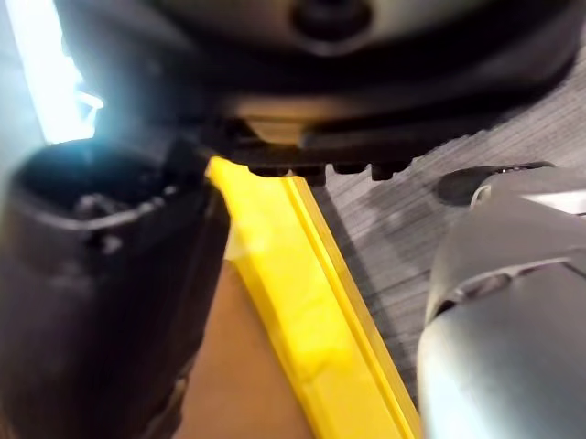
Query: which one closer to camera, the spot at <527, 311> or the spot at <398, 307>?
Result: The spot at <527, 311>, I think.
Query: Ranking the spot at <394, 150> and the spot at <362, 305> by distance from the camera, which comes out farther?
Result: Probably the spot at <362, 305>.
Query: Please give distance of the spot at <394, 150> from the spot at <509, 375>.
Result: I get 3.2 inches.
